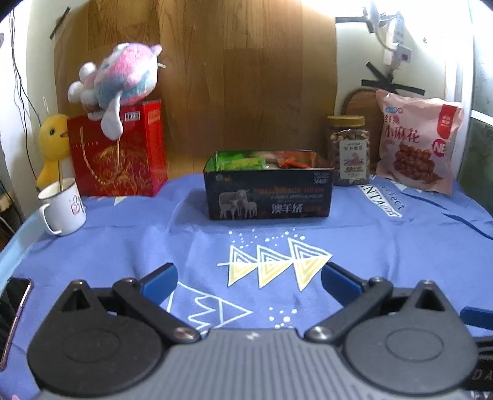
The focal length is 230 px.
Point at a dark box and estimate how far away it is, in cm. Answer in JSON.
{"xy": [279, 192], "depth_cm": 33.8}
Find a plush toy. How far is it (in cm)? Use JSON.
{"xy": [125, 78], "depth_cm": 30.4}
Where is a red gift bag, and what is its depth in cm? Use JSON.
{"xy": [129, 166], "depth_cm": 40.3}
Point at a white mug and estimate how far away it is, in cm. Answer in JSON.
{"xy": [62, 211], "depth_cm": 29.5}
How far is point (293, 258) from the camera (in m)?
0.282
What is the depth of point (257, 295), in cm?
23.3
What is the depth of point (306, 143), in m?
0.531
